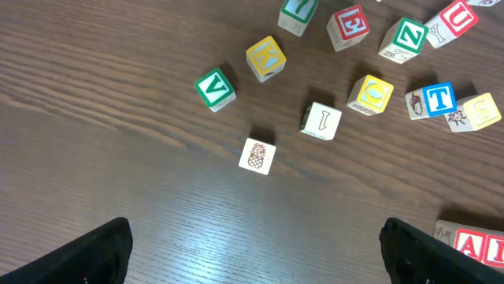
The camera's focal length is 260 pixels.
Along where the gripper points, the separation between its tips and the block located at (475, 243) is eleven centimetres.
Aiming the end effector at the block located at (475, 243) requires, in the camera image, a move down.
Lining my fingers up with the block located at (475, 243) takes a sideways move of twenty-two centimetres to the right.
